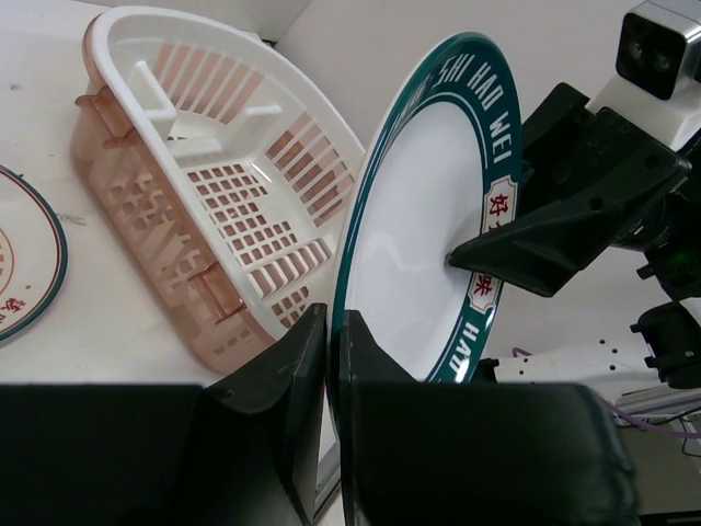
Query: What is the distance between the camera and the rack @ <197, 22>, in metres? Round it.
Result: About 0.48 m
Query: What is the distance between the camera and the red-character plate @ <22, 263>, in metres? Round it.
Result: About 0.39 m
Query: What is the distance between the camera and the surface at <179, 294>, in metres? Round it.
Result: About 0.44 m
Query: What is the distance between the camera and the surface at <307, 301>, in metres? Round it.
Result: About 0.62 m
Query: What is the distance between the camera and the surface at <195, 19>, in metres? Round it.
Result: About 0.47 m
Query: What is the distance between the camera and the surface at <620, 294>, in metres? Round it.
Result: About 0.77 m
